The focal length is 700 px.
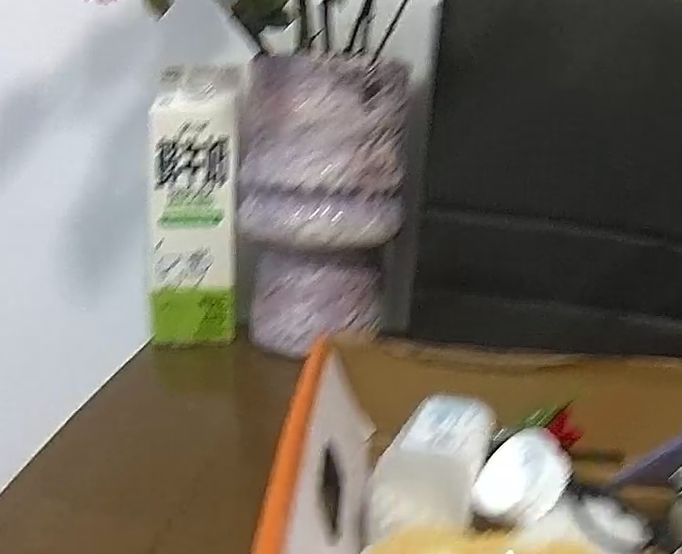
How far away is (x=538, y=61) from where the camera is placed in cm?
50.0

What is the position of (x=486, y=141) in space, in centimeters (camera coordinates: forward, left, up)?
(51.7, -10.6, 10.4)

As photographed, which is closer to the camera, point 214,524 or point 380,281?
point 214,524

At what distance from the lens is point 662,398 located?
39.8 centimetres

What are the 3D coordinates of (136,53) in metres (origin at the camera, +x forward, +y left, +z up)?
(0.653, 0.205, 0.225)

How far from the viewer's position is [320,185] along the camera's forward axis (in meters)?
0.522

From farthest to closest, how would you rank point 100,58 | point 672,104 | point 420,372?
point 100,58, point 672,104, point 420,372

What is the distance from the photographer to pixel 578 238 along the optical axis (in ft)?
1.702

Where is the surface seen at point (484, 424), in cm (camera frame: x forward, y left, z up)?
(32.5, -6.8, -7.0)

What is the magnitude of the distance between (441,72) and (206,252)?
0.778ft

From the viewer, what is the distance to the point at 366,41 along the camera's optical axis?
0.507 meters

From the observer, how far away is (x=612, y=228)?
1.682 feet

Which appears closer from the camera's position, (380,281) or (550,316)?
(550,316)

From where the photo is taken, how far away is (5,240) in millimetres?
721

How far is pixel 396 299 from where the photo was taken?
24.71 inches

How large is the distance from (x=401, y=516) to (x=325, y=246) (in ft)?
0.948

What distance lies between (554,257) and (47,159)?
0.514m

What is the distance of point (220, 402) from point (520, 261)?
0.247m

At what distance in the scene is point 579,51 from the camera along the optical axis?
493mm

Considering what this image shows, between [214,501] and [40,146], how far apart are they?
1.595 feet

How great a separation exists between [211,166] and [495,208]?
230 mm

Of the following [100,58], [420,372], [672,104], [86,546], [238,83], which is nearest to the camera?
[86,546]
